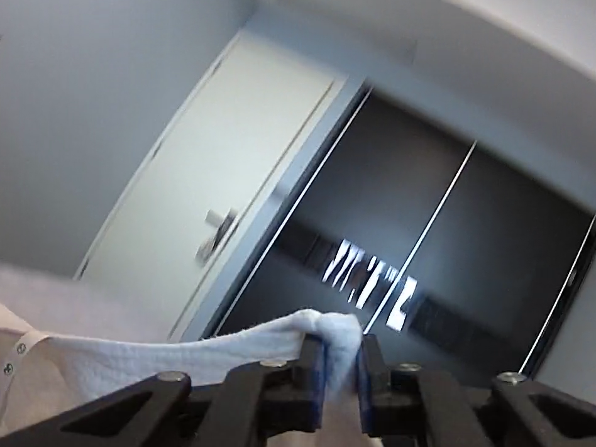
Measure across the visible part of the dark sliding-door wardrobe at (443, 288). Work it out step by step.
Real size ≈ 179.1 cm
Edge pixels: (286, 208), (549, 343)
Apparent size = √((549 − 286)² + (343 − 208)²) = 296 px
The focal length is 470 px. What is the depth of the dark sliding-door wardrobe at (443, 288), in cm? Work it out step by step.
Distance from the camera = focal length × real size / apparent size = 470 × 179.1 / 296 = 284.4 cm
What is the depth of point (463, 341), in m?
2.610
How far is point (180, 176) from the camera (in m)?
2.841
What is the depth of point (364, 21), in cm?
259.1
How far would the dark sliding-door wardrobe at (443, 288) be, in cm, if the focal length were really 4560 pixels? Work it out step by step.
Distance from the camera = focal length × real size / apparent size = 4560 × 179.1 / 296 = 2759.1 cm
